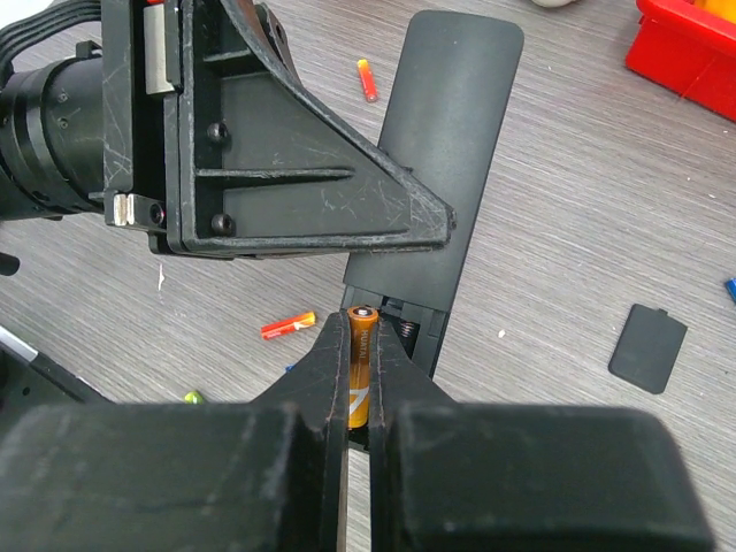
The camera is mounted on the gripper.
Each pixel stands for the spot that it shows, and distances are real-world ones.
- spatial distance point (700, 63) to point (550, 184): 0.142 m
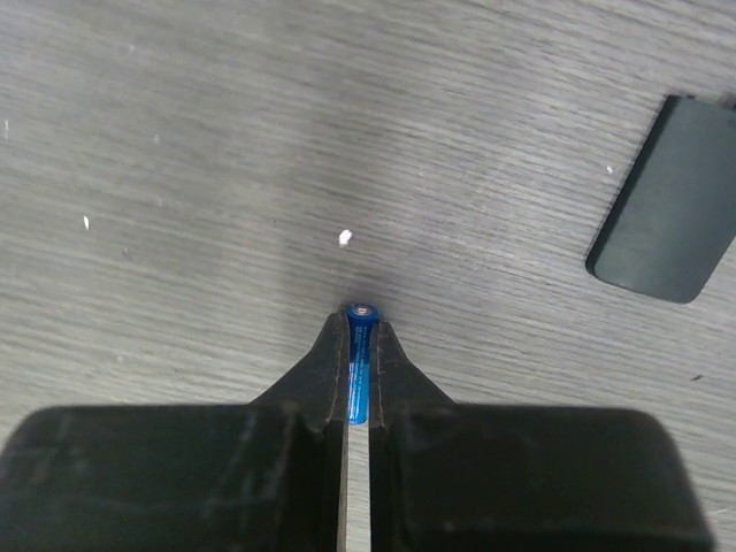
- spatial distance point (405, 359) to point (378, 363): 0.007 m
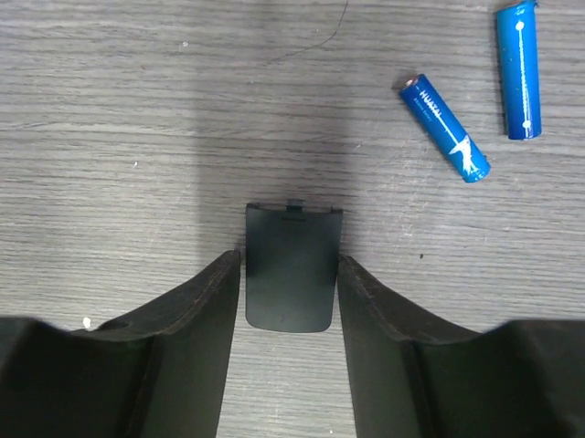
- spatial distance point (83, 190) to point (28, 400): 0.126 m
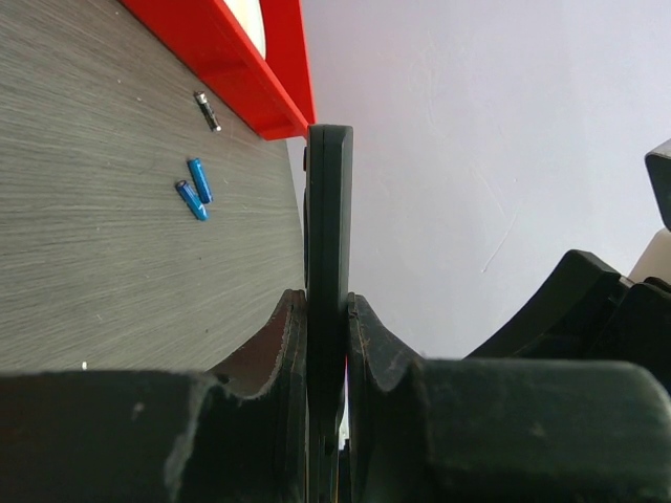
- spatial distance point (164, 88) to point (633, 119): 0.714 m
